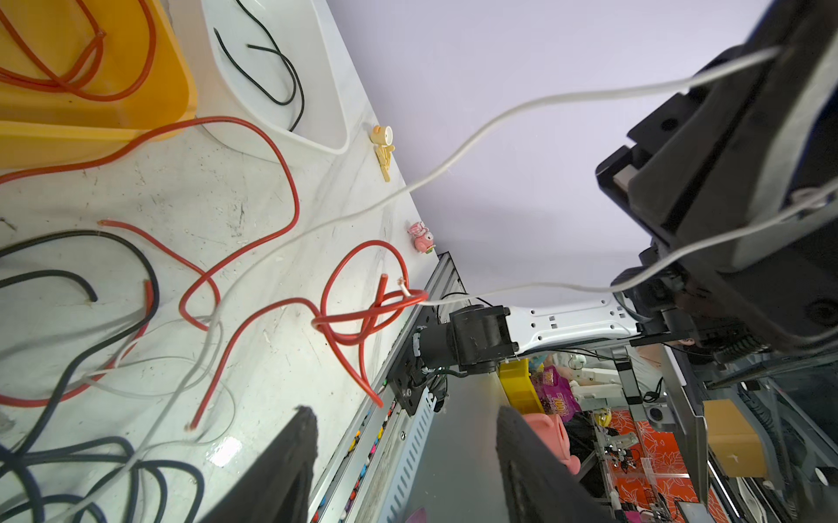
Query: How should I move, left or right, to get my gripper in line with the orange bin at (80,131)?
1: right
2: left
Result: 2
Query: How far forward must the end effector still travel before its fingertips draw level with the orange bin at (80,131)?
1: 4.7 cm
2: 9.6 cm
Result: 2
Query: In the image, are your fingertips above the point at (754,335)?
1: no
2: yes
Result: 1
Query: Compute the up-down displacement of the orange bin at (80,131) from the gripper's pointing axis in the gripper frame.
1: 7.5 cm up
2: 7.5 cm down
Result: 1
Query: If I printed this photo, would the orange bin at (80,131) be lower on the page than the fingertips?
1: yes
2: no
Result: 2
